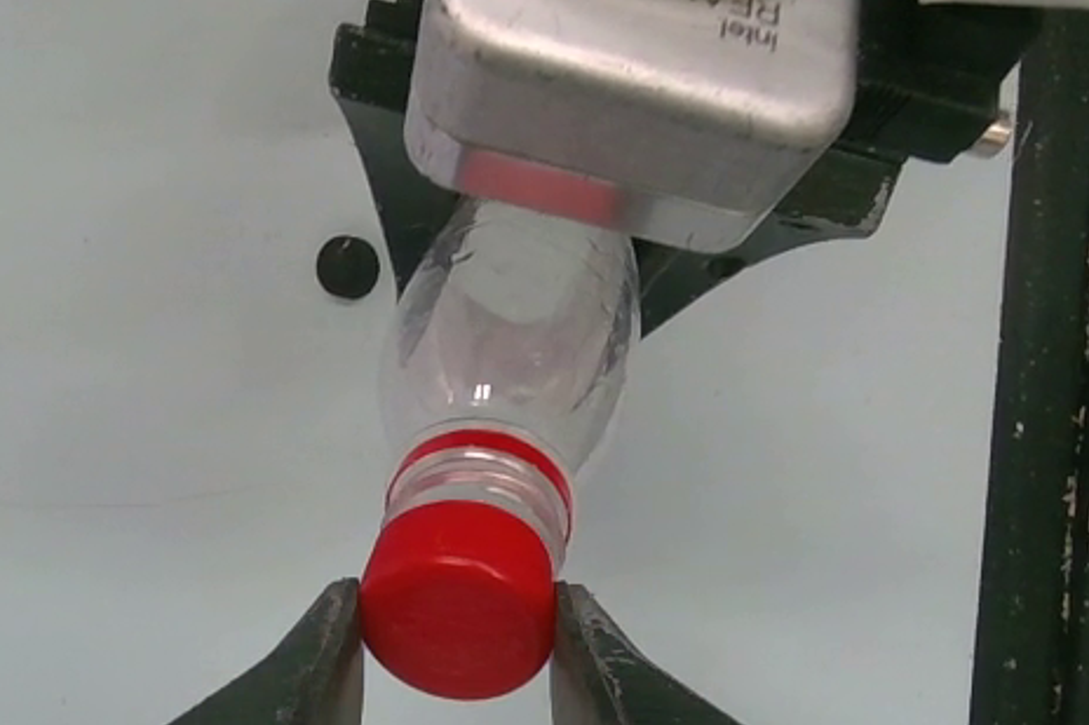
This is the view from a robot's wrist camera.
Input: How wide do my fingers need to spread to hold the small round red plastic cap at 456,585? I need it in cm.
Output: Approximately 3 centimetres.
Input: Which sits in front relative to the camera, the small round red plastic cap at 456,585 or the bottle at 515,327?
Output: The small round red plastic cap.
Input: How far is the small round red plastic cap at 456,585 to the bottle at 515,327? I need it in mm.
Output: Approximately 59 millimetres.
